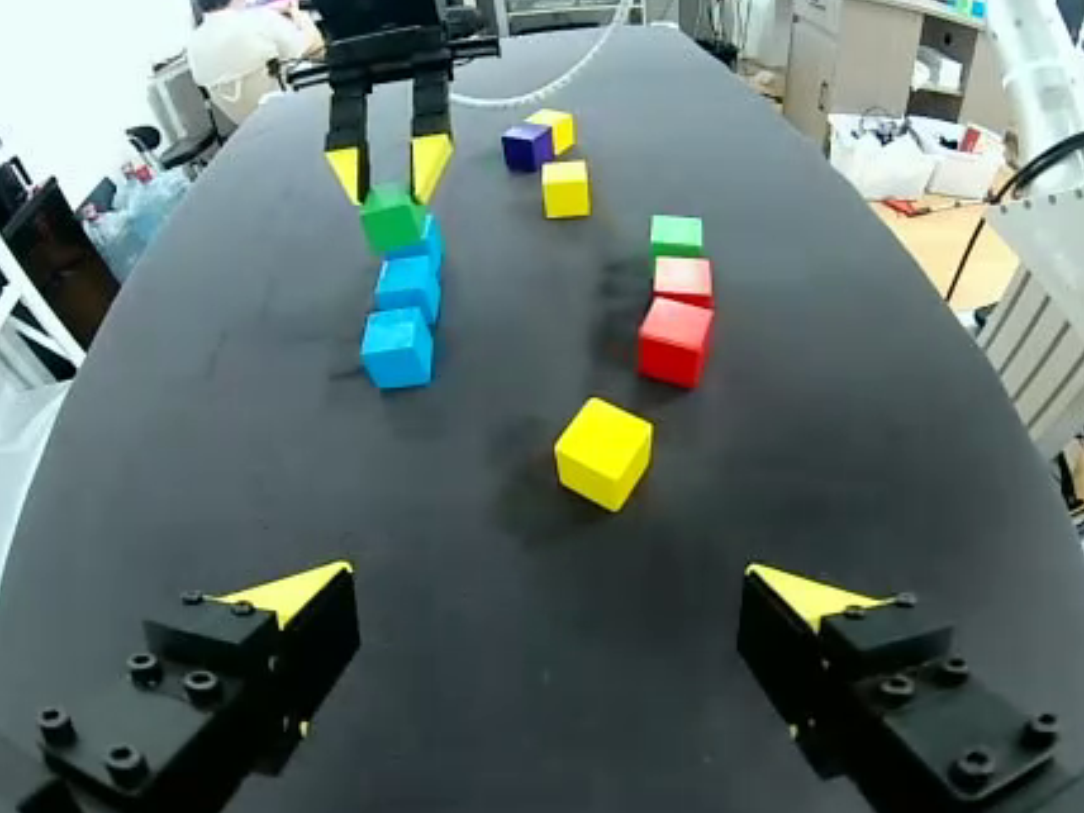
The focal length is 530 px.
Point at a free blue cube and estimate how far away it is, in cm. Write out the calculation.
Pixel: (396, 353)
Edges: (397, 310), (397, 388)
Size in the image = 388 - 310 = 78 px
True size ~ 4.2 cm
Distance = focal length * true size / size in the image = 530 * 4.2 / 78 = 28.5 cm
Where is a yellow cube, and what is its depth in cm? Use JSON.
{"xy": [604, 449], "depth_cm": 21.3}
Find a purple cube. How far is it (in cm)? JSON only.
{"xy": [530, 145], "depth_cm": 39.8}
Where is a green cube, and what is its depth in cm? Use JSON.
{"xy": [396, 221], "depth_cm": 28.3}
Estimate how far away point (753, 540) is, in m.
0.21
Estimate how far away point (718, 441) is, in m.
0.24
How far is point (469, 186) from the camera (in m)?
0.41
